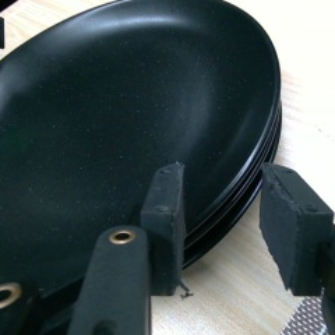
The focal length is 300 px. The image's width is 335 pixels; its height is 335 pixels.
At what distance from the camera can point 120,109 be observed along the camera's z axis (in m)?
0.22

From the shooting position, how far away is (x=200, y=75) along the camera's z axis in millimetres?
200

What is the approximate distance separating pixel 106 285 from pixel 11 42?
1.287 feet

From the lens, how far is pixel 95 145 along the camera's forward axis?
20.9 centimetres

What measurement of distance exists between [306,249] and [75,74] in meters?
0.22

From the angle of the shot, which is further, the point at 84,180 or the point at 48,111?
the point at 48,111

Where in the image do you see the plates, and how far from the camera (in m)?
(96, 126), 0.217 m

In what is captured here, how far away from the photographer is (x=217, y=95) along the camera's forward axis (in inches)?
7.28

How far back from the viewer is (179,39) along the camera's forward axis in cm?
21.9

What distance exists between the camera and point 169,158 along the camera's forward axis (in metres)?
0.18

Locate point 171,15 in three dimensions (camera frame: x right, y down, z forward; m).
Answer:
(0.003, -0.114, 0.227)

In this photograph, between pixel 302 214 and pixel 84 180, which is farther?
pixel 84 180

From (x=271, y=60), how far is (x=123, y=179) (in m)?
0.11

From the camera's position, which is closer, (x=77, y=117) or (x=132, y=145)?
(x=132, y=145)

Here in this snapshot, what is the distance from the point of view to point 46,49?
0.798 feet

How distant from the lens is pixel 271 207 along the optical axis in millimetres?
85

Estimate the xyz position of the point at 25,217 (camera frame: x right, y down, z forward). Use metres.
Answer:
(-0.084, 0.030, 0.190)

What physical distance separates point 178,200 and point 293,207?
0.03 m
